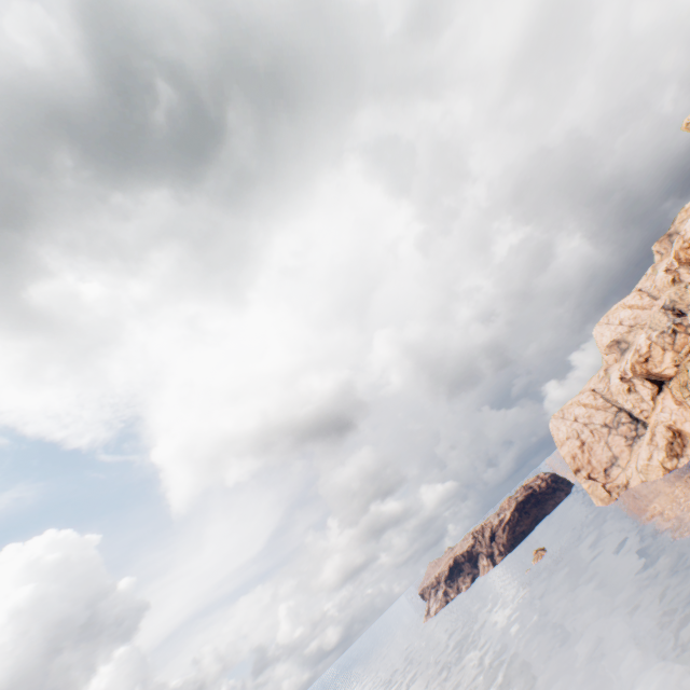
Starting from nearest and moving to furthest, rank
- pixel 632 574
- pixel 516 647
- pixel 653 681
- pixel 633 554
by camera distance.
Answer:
1. pixel 653 681
2. pixel 632 574
3. pixel 633 554
4. pixel 516 647

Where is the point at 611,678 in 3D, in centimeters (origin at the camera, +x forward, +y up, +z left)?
(4800, -4642, -3712)

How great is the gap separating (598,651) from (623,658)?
6.54 m

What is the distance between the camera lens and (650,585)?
5806 cm

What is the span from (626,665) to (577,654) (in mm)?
13123

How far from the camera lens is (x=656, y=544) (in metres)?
67.0

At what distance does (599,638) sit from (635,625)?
7232 millimetres

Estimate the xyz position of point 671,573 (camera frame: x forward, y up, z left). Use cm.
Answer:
(5672, -3749, -5362)

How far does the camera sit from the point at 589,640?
58.9 meters

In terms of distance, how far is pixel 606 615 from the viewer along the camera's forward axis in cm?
6103

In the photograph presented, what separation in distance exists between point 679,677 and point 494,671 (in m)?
49.6

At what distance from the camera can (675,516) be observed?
69938mm

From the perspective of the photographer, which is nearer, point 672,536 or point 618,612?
point 618,612

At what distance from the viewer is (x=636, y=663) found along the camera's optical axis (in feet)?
154

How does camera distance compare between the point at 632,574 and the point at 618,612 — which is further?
the point at 632,574

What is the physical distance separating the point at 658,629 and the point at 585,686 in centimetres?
1351

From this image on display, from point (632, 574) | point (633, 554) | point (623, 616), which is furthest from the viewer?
point (633, 554)

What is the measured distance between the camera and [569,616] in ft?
231

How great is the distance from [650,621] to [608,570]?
2522 cm

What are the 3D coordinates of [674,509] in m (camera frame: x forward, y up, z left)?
(72.75, -34.67, -69.45)

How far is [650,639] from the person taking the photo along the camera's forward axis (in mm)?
48344

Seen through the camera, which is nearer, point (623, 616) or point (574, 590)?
point (623, 616)

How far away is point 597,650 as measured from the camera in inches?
2170
